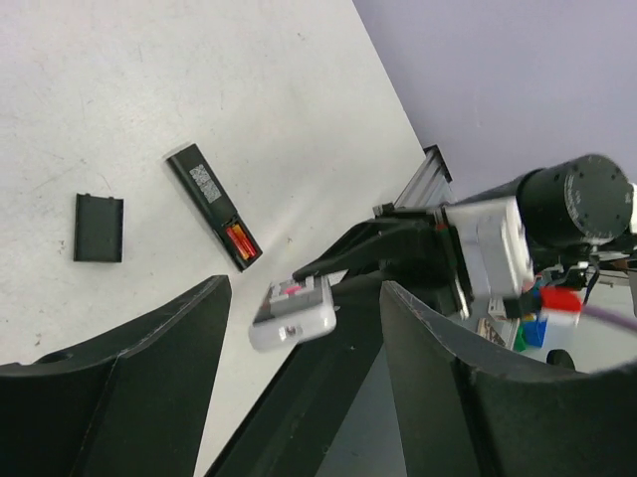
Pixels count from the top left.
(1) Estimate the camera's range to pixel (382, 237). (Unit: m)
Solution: approximately 0.273 m
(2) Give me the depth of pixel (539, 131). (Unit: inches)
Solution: approximately 27.7 in
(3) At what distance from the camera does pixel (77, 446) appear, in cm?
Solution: approximately 6.2 cm
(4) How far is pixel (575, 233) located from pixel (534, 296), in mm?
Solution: approximately 66 mm
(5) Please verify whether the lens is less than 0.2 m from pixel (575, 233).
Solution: no
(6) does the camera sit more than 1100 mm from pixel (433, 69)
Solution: no
